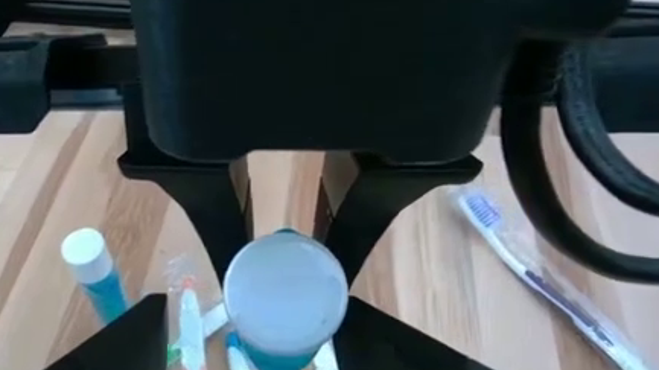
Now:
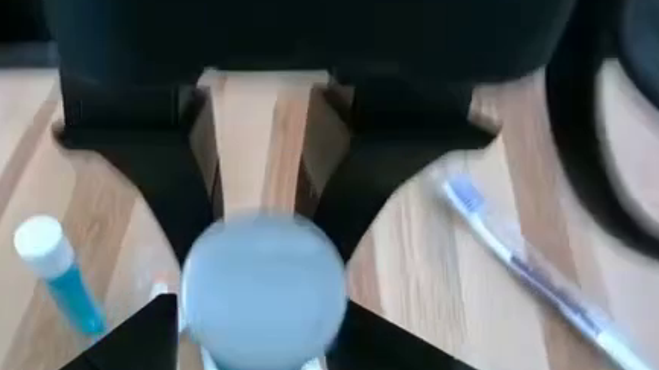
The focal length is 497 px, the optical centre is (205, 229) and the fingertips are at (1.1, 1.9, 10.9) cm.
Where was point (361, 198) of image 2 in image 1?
[369, 219]
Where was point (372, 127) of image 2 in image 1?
[375, 165]
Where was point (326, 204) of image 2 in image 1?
[338, 223]
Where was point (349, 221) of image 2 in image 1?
[358, 238]
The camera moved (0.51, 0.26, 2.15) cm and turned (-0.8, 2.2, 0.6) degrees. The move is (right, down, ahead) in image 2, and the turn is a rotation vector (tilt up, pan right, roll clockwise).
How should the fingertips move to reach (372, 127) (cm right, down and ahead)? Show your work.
In image 1: (375, 165)
Lens distortion: small
Corrected for the turn = (375, 165) rotated by (0.8, -2.2, -0.6) degrees = (354, 157)
Disparity in y = 157 - 127 = 30 px
Pixels from centre = 157 - 229 = -72 px
Depth = (focal length * move down - pixels from centre * move ahead) / disparity = (497 * 0.26 - (-72) * 2.15) / 30 = (129.22 - (-154.8)) / 30 = 284.02 / 30 = 9.5 cm
Right of the camera = (x - centre x) * depth / focal length = (372 - 205) * 9.5 / 497 = 3.2 cm
Down from the camera = (y - centre y) * depth / focal length = (127 - 229) * 9.5 / 497 = -1.9 cm
Offset = (right, down, depth) - fingertips = (3.2, -1.9, 9.5) - (1.1, 1.9, 10.9) = (2.1, -3.8, -1.4) cm
Between the fingers? no
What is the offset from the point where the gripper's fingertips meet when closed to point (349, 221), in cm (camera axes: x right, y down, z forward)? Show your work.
In image 1: (358, 238)
Lens distortion: small, but there's too little parallax to triangulate reliably
Depth by eye ≈ 11.4 cm
Right of the camera = (x - centre x) * depth / focal length = (349 - 205) * 11.4 / 497 = 3.3 cm
Down from the camera = (y - centre y) * depth / focal length = (221 - 229) * 11.4 / 497 = -0.2 cm
Offset = (right, down, depth) - fingertips = (3.3, -0.2, 11.4) - (1.1, 1.9, 10.9) = (2.2, -2.1, 0.5) cm
Between the fingers? maybe
